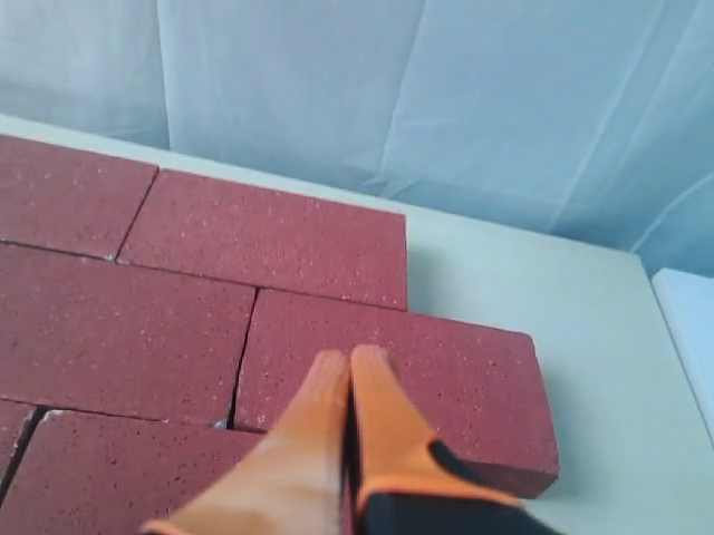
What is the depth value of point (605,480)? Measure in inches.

17.6 in

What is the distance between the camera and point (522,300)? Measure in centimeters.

56.1 cm

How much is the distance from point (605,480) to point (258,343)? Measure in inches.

11.8 in

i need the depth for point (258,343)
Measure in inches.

16.1 in

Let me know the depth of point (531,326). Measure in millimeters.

540 mm

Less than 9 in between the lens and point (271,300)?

no

